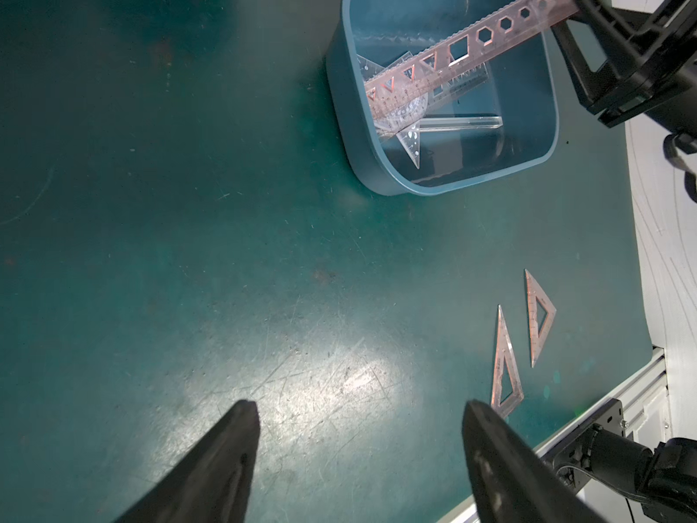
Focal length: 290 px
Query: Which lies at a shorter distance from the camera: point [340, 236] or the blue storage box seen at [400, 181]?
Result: blue storage box seen at [400, 181]
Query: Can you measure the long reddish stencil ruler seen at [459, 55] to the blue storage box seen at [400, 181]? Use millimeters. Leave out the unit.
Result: 115
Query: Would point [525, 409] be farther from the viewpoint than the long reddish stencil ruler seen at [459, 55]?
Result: Yes
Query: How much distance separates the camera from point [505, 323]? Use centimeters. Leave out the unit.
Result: 35
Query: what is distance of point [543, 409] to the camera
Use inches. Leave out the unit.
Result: 15
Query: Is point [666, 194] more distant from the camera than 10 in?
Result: Yes
